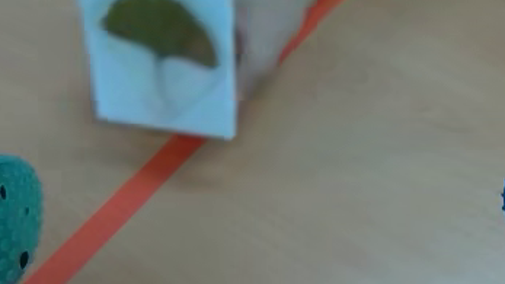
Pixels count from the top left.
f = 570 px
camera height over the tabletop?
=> about 306 millimetres
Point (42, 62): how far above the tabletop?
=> about 0 millimetres
